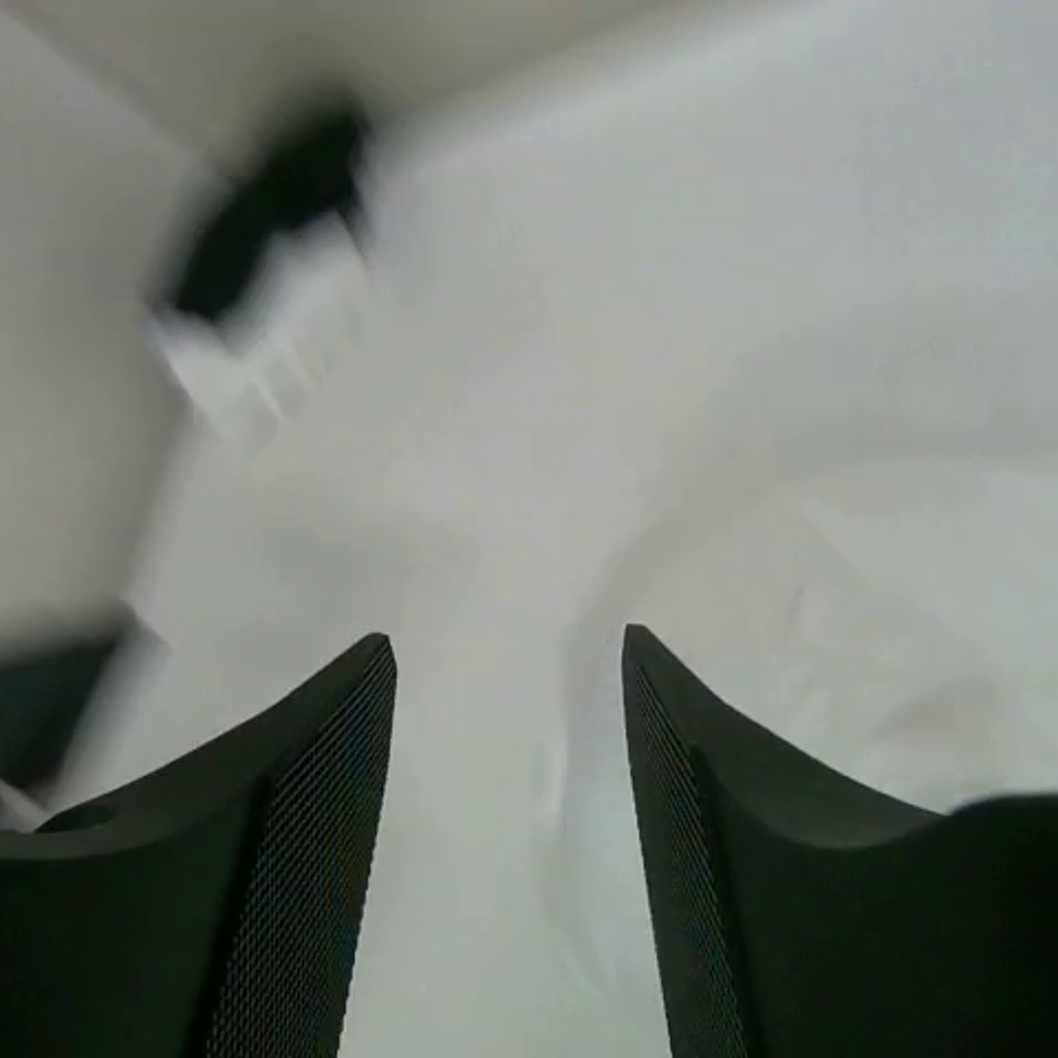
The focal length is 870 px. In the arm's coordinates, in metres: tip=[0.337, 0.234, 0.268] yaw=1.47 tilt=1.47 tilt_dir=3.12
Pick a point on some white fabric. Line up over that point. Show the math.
White fabric: at (799, 340)
Spot straight below the gripper: (937, 866)
Gap right in the picture ≈ 0.001 m
Gap up in the picture ≈ 0.238 m
Picture right, in the arm's axes = (cos(yaw), sin(yaw)) = (cos(1.47), sin(1.47)) = (0.101, 0.995)
Picture up, in the arm's axes = (-sin(yaw), cos(yaw)) = (-0.995, 0.101)
Move = gap right · picture right + gap up · picture up = 0.001 · (0.101, 0.995) + 0.238 · (-0.995, 0.101) = (-0.237, 0.025) m
New position = tip + move = (0.337, 0.234) + (-0.237, 0.025) = (0.100, 0.259) m
Length of the move = √((-0.237)² + 0.025²) = 0.238 m
Already lined up (within 0.02 m)? 0.238 ≥ 0.02, so no
